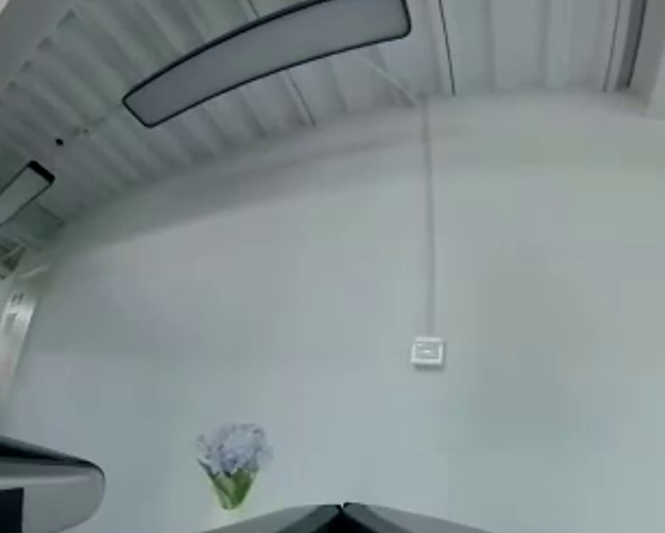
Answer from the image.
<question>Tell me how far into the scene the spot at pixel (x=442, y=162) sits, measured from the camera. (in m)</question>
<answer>1.30 metres</answer>
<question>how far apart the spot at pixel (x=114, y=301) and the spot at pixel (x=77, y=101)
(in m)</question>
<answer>1.24 metres</answer>
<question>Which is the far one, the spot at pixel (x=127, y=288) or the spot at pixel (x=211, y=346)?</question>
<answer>the spot at pixel (x=127, y=288)</answer>
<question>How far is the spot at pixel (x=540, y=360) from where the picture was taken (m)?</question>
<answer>0.79 metres</answer>
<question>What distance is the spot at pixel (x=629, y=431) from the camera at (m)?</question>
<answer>0.59 metres</answer>
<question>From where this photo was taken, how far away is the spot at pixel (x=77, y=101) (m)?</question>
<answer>1.67 metres</answer>
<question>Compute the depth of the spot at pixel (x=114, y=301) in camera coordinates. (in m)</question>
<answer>1.70 metres</answer>
